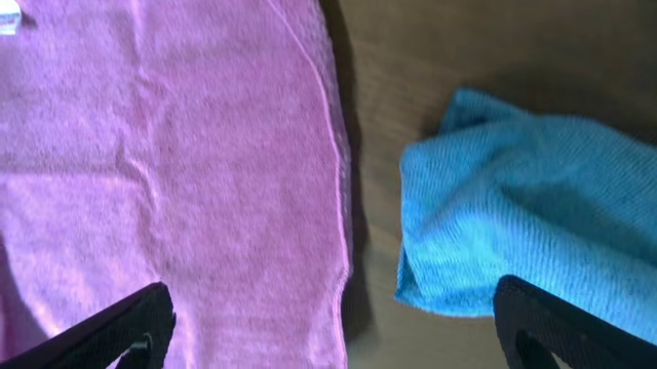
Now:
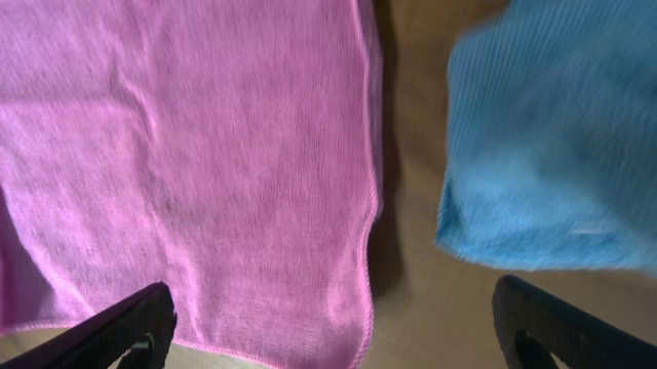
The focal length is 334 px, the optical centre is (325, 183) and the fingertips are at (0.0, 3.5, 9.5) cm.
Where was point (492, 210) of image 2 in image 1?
[438, 272]
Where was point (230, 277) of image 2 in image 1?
[223, 326]
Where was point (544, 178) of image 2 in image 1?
[473, 252]
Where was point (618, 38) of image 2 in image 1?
[509, 166]
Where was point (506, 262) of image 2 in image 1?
[453, 311]
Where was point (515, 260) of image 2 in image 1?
[460, 310]
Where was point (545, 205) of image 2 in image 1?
[477, 270]
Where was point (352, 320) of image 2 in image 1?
[330, 363]
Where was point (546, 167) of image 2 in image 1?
[473, 245]
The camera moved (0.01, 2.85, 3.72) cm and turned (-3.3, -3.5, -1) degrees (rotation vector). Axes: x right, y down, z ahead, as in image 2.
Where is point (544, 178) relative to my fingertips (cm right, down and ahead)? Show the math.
Match in image 1: (473, 252)
Lens distortion: small
Corrected for the turn = (473, 252) rotated by (3.3, 3.5, 1) degrees = (495, 237)
Disparity in y = 237 - 178 = 59 px
Pixels from centre = 237 - 183 = 54 px
Depth = (focal length * move down - pixels from centre * move ahead) / disparity = (334 * 2.85 - 54 * 3.72) / 59 = (951.9 - 200.88) / 59 = 751.02 / 59 = 12.7 cm
Right of the camera = (x - centre x) * depth / focal length = (544 - 325) * 12.7 / 334 = 8.3 cm
Down from the camera = (y - centre y) * depth / focal length = (178 - 183) * 12.7 / 334 = -0.2 cm
From the fingertips = (right, down, depth) - fingertips = (8.3, -0.2, 12.7) - (0.0, 3.5, 9.5) = (8.3, -3.7, 3.2) cm
If I closed now, would that point be between the fingertips? no
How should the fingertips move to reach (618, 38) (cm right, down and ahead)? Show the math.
Match in image 1: (509, 166)
Lens distortion: small
Corrected for the turn = (509, 166) rotated by (3.3, 3.5, 1) degrees = (538, 149)
Disparity in y = 149 - 38 = 111 px
Pixels from centre = 149 - 183 = -34 px
Depth = (focal length * move down - pixels from centre * move ahead) / disparity = (334 * 2.85 - (-34) * 3.72) / 111 = (951.9 - (-126.48)) / 111 = 1078.38 / 111 = 9.7 cm
Right of the camera = (x - centre x) * depth / focal length = (618 - 325) * 9.7 / 334 = 8.5 cm
Down from the camera = (y - centre y) * depth / focal length = (38 - 183) * 9.7 / 334 = -4.2 cm
From the fingertips = (right, down, depth) - fingertips = (8.5, -4.2, 9.7) - (0.0, 3.5, 9.5) = (8.5, -7.7, 0.2) cm
If I closed now, would that point be between the fingertips? no
